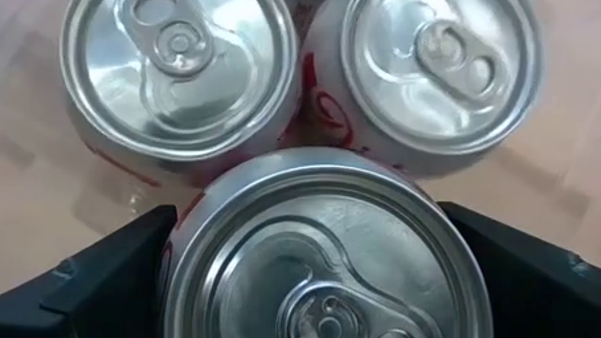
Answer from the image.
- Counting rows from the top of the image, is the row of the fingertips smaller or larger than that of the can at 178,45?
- larger
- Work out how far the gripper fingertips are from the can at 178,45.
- about 5.6 centimetres
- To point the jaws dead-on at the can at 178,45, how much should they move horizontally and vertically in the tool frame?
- left 3.3 centimetres and up 4.4 centimetres
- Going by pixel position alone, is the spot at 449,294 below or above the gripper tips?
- below
